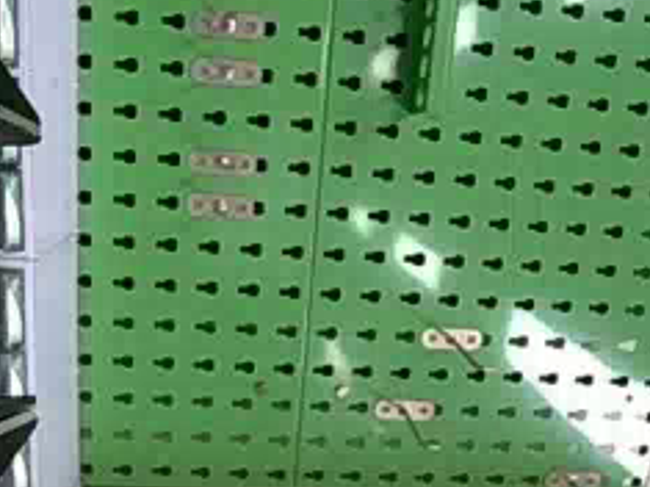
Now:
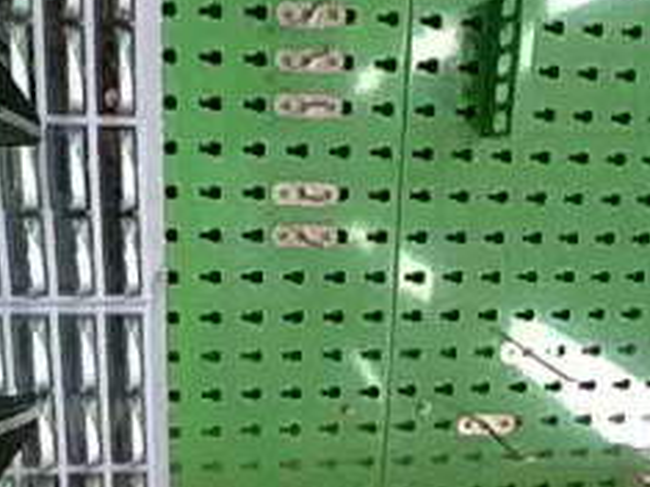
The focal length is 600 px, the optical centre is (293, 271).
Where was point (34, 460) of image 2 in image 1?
out of view
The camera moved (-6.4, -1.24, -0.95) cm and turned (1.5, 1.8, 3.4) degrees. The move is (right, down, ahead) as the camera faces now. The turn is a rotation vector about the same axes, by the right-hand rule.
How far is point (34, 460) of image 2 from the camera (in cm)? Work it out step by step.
Match in image 1: out of view, so can't triangulate
Estimated depth ≈ 62.8 cm
